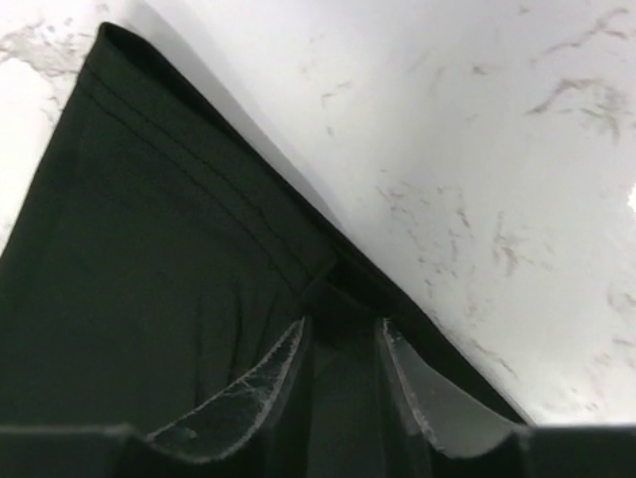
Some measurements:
Checking: how far is the surface at (34, 367) from my camera right now? Answer in a sentence.
The distance from the camera to the surface at (34, 367) is 22.0 cm.
Estimate how far from the lens the surface at (590, 224) is. Answer in a sentence.
From the lens, the surface at (590, 224) is about 12.4 cm away.
For this image, determine the depth of the surface at (155, 145). Answer in a sentence.
The photo places the surface at (155, 145) at a depth of 17.1 cm.
how far apart the surface at (590, 224) and the surface at (234, 315)
Answer in a sentence.
Measured in 3D, the distance from the surface at (590, 224) to the surface at (234, 315) is 11.0 cm.
How much farther than the surface at (435, 181) is the surface at (234, 315) from the camera? Answer in a sentence.
Depth-wise, the surface at (234, 315) exceeds the surface at (435, 181) by 3.6 cm.
what's the real distance the surface at (435, 181) to the surface at (253, 357)
Answer in a sentence.
A straight line from the surface at (435, 181) to the surface at (253, 357) would be 8.3 cm long.
Find the depth of the surface at (253, 357). Answer in a sentence.
The surface at (253, 357) lies at roughly 17.4 cm from the camera.
